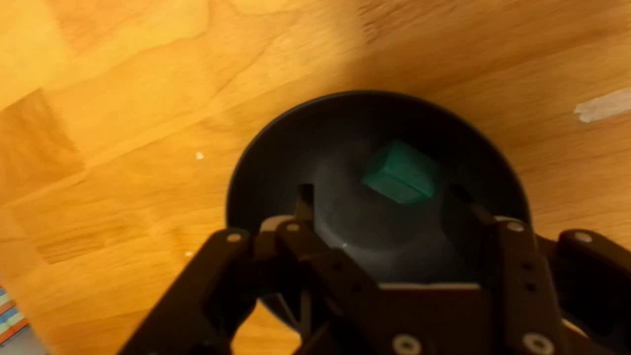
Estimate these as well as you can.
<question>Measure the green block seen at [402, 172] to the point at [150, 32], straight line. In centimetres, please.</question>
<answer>approximately 21.2 cm</answer>
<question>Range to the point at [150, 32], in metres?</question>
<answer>approximately 0.270 m</answer>
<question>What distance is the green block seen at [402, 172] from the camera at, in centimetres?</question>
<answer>approximately 20.9 cm</answer>
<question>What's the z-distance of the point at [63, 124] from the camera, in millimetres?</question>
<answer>approximately 323 mm</answer>
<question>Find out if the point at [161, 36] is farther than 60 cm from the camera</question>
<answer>no</answer>
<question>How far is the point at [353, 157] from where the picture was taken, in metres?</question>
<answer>approximately 0.247 m</answer>
